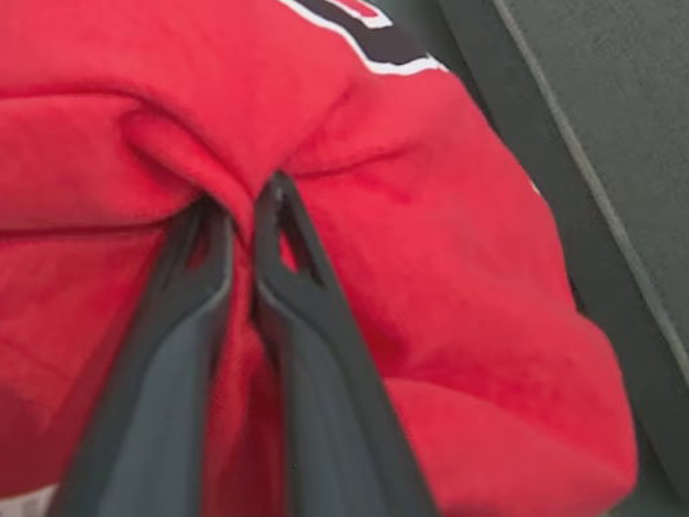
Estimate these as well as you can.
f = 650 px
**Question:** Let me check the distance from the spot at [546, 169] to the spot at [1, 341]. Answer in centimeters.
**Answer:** 40.3cm

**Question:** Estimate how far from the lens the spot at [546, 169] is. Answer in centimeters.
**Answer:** 44.3cm

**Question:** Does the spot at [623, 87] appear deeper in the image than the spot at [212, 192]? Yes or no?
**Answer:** yes

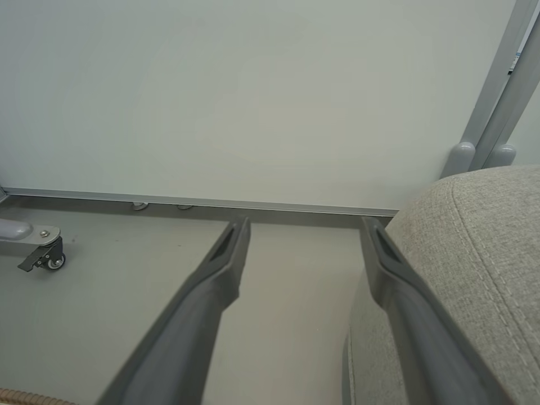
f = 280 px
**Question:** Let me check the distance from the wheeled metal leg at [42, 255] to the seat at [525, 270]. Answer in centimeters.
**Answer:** 67.0cm

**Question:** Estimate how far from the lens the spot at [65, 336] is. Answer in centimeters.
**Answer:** 45.6cm

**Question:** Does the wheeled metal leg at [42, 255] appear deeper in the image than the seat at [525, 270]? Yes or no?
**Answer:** yes

